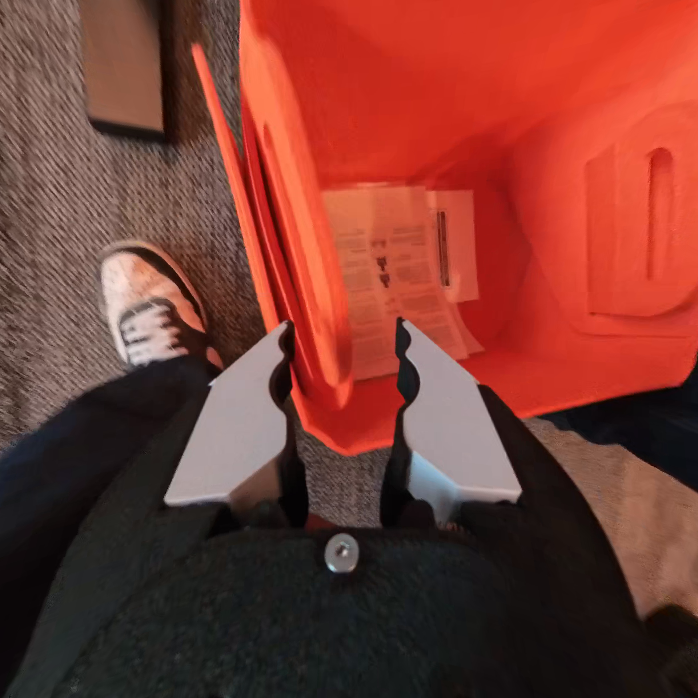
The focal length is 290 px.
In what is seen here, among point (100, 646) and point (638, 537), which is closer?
point (100, 646)

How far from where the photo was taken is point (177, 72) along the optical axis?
0.363 meters

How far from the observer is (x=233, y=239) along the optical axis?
40.6 cm

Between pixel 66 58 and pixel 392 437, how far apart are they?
0.543 metres

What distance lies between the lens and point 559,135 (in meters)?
0.293

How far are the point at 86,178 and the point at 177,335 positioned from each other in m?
0.223

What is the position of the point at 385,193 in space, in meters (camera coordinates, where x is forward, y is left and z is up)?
(0.401, -0.050, 0.213)

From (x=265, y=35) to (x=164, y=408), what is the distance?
10.23 inches

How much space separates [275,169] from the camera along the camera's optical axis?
0.153 metres

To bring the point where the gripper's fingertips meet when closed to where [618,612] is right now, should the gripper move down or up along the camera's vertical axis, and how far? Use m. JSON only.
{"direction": "down", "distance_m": 0.056}

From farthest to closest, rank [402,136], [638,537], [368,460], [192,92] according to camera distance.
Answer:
[638,537] > [368,460] > [192,92] > [402,136]

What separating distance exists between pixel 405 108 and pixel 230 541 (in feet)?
0.986

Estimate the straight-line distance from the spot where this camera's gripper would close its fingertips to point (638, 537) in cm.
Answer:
106.7

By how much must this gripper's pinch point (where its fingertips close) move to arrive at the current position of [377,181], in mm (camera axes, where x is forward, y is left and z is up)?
(214, -36, 195)

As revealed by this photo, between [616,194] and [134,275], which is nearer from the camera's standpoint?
[616,194]

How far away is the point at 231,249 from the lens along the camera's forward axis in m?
0.407

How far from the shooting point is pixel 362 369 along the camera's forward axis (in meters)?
0.386

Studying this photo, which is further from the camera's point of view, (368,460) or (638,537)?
(638,537)

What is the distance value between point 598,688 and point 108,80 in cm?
54.0

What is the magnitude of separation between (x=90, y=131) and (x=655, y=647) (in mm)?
1504

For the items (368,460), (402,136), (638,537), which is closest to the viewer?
(402,136)

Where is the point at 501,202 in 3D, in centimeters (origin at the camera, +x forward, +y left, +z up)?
(41.9, -21.8, 21.0)

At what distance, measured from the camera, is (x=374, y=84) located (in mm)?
204

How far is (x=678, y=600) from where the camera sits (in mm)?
824

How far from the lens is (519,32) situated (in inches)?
7.51

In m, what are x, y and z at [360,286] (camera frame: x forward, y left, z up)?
(0.412, -0.016, 0.088)

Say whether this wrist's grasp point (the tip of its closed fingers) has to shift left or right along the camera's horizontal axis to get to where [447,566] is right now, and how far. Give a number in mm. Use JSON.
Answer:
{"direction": "right", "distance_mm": 16}
